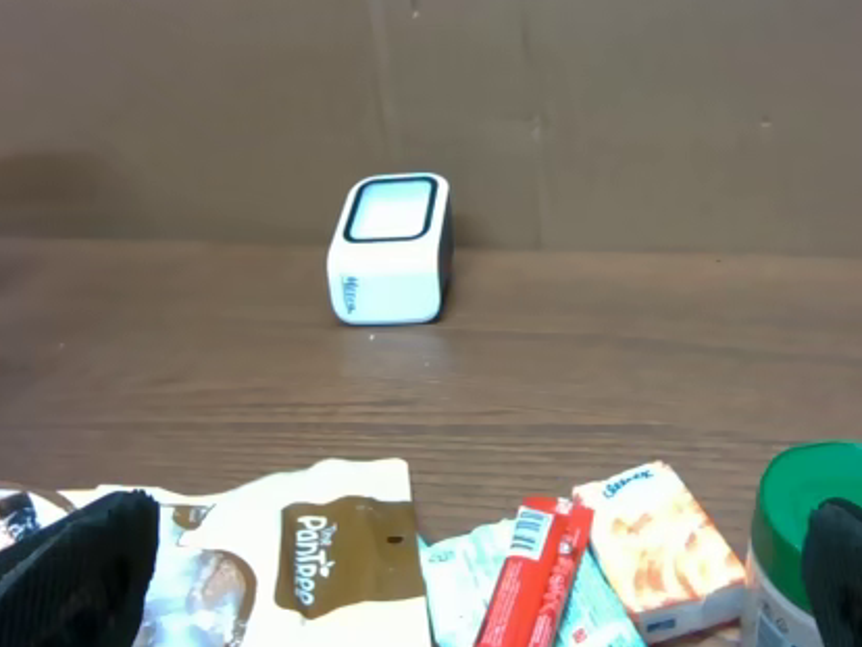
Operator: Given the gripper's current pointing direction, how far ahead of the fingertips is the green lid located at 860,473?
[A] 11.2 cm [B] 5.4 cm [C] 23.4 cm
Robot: A
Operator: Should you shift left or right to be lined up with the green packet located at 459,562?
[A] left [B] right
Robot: A
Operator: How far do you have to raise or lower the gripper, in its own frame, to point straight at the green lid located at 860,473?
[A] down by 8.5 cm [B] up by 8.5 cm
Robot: A
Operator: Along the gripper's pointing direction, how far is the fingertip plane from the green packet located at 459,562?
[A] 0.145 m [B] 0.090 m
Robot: A
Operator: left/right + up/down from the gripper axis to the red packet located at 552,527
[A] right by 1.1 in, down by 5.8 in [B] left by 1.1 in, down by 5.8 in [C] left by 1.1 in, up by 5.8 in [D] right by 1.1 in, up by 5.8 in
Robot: A
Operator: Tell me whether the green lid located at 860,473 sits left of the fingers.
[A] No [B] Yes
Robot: A
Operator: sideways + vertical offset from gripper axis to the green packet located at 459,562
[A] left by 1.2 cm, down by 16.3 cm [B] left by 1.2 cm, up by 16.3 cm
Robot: A
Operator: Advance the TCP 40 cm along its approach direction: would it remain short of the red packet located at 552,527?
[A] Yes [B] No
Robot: B
